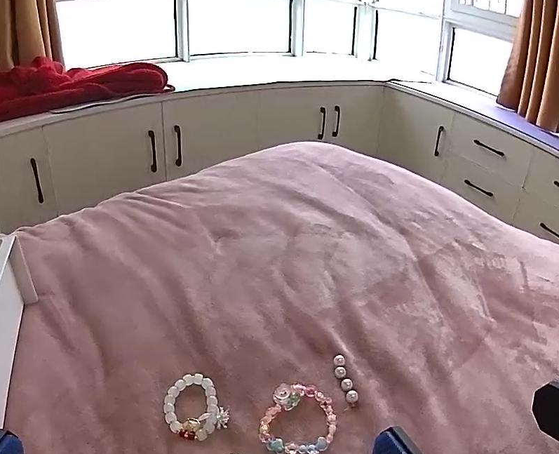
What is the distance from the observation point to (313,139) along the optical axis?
164.9cm

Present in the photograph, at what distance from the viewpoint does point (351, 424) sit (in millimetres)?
364

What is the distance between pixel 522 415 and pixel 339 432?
0.185m

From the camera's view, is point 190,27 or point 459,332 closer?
point 459,332

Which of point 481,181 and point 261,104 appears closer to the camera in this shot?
point 261,104

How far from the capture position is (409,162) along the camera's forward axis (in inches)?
71.47

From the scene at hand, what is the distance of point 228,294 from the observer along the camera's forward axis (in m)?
0.510

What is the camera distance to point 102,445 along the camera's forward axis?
0.319m

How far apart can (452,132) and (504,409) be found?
1.459m

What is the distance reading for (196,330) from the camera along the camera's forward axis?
0.452 metres

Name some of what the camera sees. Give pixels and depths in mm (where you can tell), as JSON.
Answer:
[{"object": "pearl bar", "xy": [346, 382], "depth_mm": 404}, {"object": "white bead bracelet", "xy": [192, 409]}, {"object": "pastel bead bracelet", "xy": [295, 417]}, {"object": "red blanket", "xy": [78, 81], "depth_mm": 1081}, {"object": "pink blanket", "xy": [330, 264], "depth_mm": 577}]

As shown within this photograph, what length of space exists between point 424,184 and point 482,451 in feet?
1.829

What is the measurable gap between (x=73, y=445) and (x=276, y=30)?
2210mm

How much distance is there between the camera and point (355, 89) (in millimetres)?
1704

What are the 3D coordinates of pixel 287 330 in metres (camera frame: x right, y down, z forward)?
(0.010, 0.112, 0.462)

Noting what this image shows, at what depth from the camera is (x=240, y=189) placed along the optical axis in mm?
745

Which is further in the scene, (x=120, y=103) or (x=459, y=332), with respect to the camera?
(x=120, y=103)

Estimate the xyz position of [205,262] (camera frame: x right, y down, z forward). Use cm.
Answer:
(-9.8, 4.6, 56.1)
